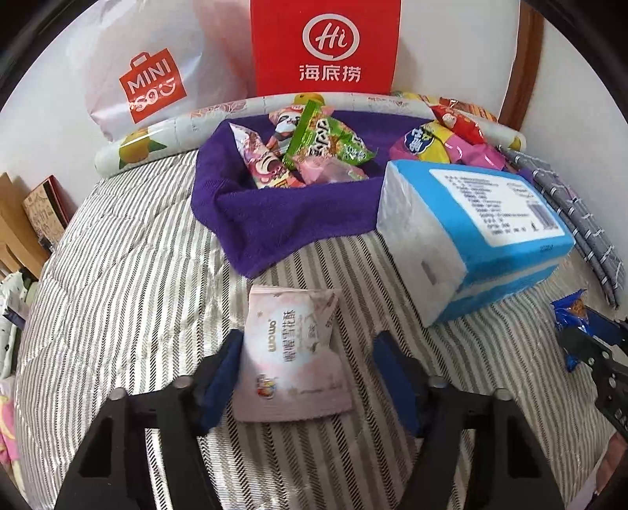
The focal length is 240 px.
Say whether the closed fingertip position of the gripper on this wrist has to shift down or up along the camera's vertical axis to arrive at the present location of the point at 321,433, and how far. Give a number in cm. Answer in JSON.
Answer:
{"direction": "down", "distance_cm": 3.8}

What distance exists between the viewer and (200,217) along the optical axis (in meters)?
0.136

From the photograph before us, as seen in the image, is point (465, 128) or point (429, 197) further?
point (465, 128)

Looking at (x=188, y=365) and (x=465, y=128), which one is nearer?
(x=188, y=365)

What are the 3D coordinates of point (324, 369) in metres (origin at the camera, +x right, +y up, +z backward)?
(0.006, -0.042, -0.097)

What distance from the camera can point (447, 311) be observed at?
0.110 metres

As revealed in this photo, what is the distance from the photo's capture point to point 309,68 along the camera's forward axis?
10.44 inches

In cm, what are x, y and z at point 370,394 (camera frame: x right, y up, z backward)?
(3.0, -5.8, -10.3)

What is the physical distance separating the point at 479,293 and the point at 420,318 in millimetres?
38

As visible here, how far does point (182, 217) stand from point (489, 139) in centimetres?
54.8

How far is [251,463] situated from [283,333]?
6.5cm

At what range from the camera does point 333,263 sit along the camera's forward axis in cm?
15.7

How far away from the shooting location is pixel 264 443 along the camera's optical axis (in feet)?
0.287

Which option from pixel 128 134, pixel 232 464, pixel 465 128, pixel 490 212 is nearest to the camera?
pixel 232 464

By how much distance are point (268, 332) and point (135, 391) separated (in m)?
0.089

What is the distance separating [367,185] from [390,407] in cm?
13.3

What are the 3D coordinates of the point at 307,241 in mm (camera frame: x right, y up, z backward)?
(-1, 21, -165)

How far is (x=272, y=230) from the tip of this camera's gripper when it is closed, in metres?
0.067

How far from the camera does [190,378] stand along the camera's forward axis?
0.075 meters

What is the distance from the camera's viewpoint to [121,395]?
0.186ft

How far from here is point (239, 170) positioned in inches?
7.46

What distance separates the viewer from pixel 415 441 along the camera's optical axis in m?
0.086

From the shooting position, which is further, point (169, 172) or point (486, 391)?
point (169, 172)

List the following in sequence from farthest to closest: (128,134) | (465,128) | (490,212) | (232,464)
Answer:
1. (128,134)
2. (465,128)
3. (490,212)
4. (232,464)

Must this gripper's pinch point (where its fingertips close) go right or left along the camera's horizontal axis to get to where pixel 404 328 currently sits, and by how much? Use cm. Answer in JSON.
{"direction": "right", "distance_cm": 5.4}

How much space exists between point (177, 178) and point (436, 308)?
28.3 centimetres

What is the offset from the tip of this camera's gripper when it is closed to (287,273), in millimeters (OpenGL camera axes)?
(-13, 34, -20)
